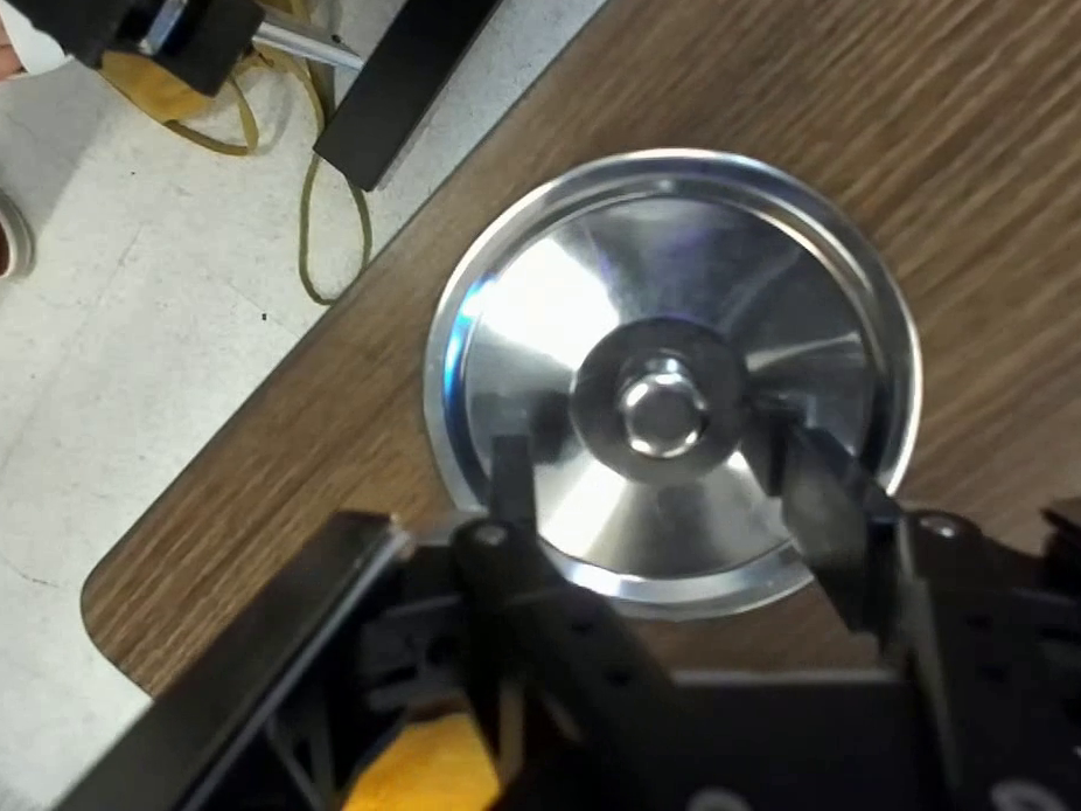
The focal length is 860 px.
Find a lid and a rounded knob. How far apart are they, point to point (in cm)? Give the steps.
Lid: pixel (674, 292), depth ≈ 17.1 cm
Rounded knob: pixel (663, 406), depth ≈ 17.1 cm
Gap in the image plane ≈ 2.3 cm
Depth gap = 17.1 − 17.1 = 0.0 cm
Total distance = √(gap in the image plane² + depth gap²) = √(2.3² + 0.0²) = 2.3 cm
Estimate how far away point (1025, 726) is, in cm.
7.8
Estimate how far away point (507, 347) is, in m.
0.179
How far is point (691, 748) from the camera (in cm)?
7.5
